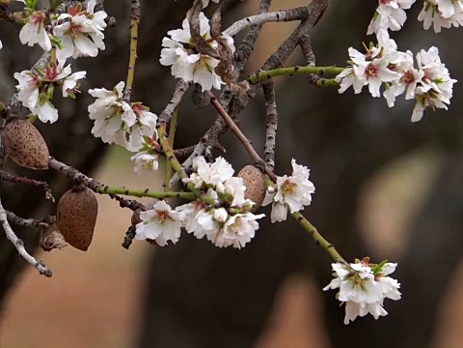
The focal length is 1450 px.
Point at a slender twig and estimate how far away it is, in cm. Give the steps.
Position in the image: (274, 179)
Opposite edges: (208, 92), (343, 262)
Apparent size = sqrt((343 - 208)^2 + (262 - 92)^2) = 217 px
True size: about 11.7 cm
Distance from the camera = focal length * true size / apparent size = 1450 * 11.7 / 217 = 78.2 cm
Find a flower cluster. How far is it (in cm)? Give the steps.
Position in the image: (204, 215)
Opposite edges: (136, 229), (250, 200)
Apparent size = sqrt((250 - 136)^2 + (229 - 200)^2) = 118 px
True size: about 5.9 cm
Distance from the camera = focal length * true size / apparent size = 1450 * 5.9 / 118 = 72.5 cm
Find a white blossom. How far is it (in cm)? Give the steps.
Position in the image: (364, 287)
Opposite edges: (324, 287), (397, 289)
Apparent size = sqrt((397 - 324)^2 + (289 - 287)^2) = 73 px
True size: about 3.9 cm
Distance from the camera = focal length * true size / apparent size = 1450 * 3.9 / 73 = 77.5 cm
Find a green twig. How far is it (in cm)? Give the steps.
Position in the image: (142, 192)
Opposite edges: (84, 184), (195, 197)
Apparent size = sqrt((195 - 84)^2 + (197 - 184)^2) = 112 px
True size: about 6.0 cm
Distance from the camera = focal length * true size / apparent size = 1450 * 6.0 / 112 = 77.7 cm
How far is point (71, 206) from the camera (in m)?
0.81
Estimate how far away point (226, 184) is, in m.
0.73
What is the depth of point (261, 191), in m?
0.78
